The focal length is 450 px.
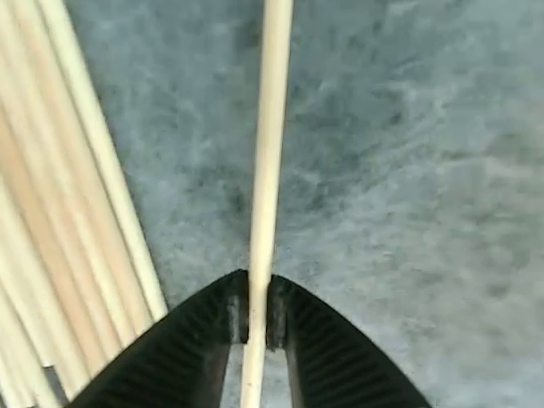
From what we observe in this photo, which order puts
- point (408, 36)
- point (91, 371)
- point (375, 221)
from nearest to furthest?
point (408, 36)
point (375, 221)
point (91, 371)

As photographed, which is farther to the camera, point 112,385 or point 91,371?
point 91,371

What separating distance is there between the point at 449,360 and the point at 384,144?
3.10 inches

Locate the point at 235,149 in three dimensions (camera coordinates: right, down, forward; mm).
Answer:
(-10, -14, 121)

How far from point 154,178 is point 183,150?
0.040ft

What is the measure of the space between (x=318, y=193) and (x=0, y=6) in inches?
3.42

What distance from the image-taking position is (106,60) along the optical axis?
0.112 m

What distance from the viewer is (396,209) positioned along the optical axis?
12.6cm

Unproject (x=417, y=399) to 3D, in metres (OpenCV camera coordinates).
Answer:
(0.026, 0.035, 0.082)

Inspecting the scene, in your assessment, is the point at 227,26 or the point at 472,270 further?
the point at 472,270

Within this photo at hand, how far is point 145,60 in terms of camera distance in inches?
4.39

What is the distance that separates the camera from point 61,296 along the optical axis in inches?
5.42

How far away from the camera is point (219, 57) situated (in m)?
0.110

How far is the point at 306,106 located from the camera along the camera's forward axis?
0.114m

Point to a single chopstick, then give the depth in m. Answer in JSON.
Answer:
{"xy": [270, 136], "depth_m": 0.114}

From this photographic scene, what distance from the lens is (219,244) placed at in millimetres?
133

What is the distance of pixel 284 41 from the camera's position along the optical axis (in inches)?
4.18
